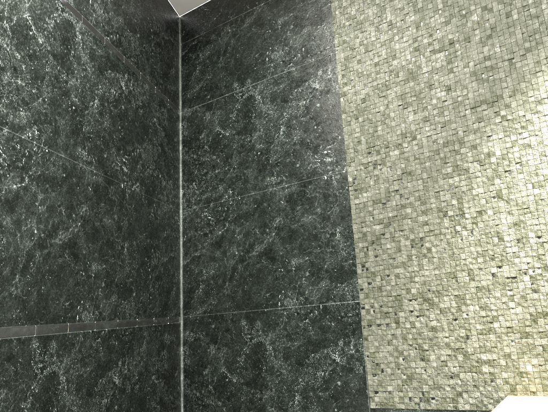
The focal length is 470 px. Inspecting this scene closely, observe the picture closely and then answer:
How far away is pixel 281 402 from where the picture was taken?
2.03 m

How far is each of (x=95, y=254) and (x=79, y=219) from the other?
15 cm

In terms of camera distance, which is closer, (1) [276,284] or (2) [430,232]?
(2) [430,232]

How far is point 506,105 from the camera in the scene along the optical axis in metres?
1.58

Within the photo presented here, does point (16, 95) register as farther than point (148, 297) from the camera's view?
No

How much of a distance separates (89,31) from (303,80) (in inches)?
35.0

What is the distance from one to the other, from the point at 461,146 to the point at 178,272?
1553mm

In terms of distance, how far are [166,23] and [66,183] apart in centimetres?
134

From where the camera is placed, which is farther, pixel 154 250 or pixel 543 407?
pixel 154 250

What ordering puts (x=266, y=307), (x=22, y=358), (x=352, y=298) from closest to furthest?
(x=22, y=358)
(x=352, y=298)
(x=266, y=307)

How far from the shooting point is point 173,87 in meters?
2.68

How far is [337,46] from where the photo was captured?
210 centimetres

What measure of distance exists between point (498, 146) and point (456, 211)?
0.28 metres

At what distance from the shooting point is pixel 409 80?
6.06ft

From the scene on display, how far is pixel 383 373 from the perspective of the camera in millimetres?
1749

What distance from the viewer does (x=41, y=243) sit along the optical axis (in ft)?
5.10

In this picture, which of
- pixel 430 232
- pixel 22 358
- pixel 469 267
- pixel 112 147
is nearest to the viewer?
pixel 22 358

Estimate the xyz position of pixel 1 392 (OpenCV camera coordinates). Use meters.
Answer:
(-0.71, 0.49, 1.35)

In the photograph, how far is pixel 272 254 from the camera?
2175 millimetres

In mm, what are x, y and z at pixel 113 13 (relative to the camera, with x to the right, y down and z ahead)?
(-672, -822, 2118)

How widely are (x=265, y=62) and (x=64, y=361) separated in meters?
1.56

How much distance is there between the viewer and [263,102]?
7.70ft

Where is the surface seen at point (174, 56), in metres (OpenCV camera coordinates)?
(-0.55, -0.84, 2.73)
